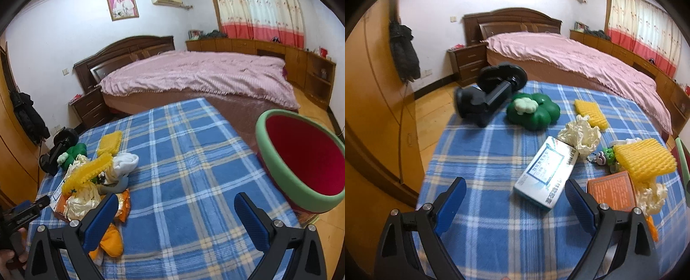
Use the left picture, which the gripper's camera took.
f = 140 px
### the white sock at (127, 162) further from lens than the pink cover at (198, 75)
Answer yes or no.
no

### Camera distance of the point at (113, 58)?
70.4 inches

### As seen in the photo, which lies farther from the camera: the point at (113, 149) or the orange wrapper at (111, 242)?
the point at (113, 149)

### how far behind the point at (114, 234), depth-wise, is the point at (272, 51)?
64.0 inches

